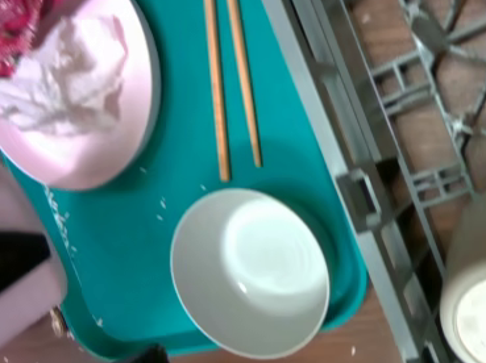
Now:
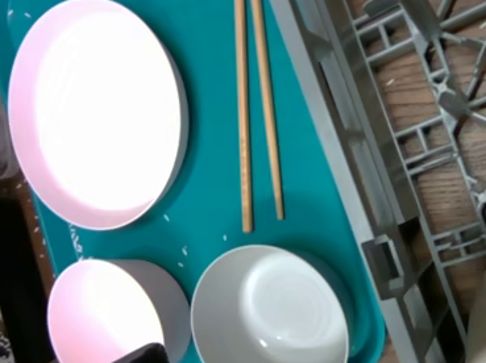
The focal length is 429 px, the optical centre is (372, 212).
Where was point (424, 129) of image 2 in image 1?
[401, 67]
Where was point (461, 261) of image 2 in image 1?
[441, 200]
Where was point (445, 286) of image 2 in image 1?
[425, 226]
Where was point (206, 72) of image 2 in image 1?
[172, 14]
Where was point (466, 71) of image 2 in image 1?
[444, 4]
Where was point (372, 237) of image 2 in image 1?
[346, 171]
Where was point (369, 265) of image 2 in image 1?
[346, 203]
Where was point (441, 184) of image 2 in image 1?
[420, 124]
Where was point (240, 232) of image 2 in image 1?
[218, 180]
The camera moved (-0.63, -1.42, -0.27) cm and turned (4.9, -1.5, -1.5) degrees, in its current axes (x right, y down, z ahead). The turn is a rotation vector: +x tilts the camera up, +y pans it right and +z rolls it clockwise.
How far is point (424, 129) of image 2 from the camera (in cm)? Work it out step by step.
Same point in image 1: (401, 67)
Lens distortion: small
Corrected for the turn = (401, 67) rotated by (-4.9, 1.5, 1.5) degrees = (415, 107)
Parallax in y = 107 - 129 = -22 px
Pixels from centre = 107 - 212 = -105 px
Depth = (focal length * move down - pixels from centre * move ahead) / parallax = (429 * (-1.42) - (-105) * (-0.27)) / (-22) = (-609.18 - 28.35) / (-22) = -637.53 / (-22) = 29.0 cm
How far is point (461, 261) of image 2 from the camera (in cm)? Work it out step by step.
Same point in image 1: (441, 200)
Lens distortion: small
Corrected for the turn = (441, 200) rotated by (-4.9, 1.5, 1.5) degrees = (452, 239)
Parallax in y = 239 - 261 = -22 px
Pixels from centre = 239 - 212 = 27 px
Depth = (focal length * move down - pixels from centre * move ahead) / parallax = (429 * (-1.42) - 27 * (-0.27)) / (-22) = (-609.18 - (-7.29)) / (-22) = -601.89 / (-22) = 27.4 cm
